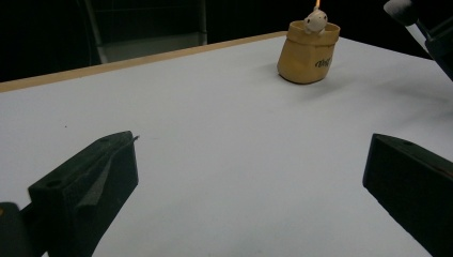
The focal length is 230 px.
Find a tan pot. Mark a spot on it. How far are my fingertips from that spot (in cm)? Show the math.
Where the fingertips would meet: pixel (247, 142), depth ≈ 11.2 cm
Tan pot: pixel (307, 50), depth ≈ 32.6 cm
Ahead = object depth - fingertip depth = 32.6 - 11.2 = 21.4 cm
Right of the fingertips ≈ 10.4 cm
Down from the fingertips ≈ -11.6 cm
Total distance = sqrt(ahead^2 + right^2 + down^2) = sqrt(21.4^2 + 10.4^2 + (-11.6)^2) = 26.5 cm
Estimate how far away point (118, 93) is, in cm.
31.7
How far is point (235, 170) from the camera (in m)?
0.21
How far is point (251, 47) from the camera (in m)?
0.51
